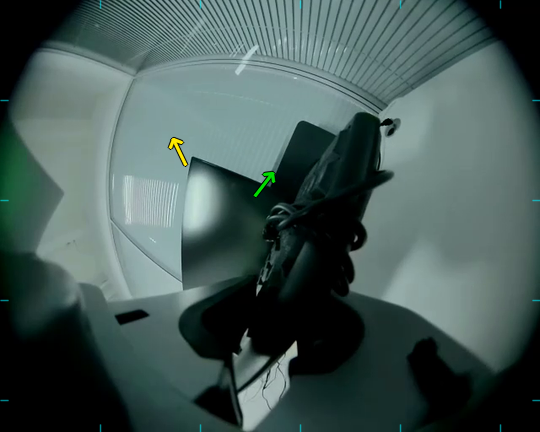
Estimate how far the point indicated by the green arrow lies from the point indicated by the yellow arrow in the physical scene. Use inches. Around 20.5 inches
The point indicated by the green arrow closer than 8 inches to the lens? No
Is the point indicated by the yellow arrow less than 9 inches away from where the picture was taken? No
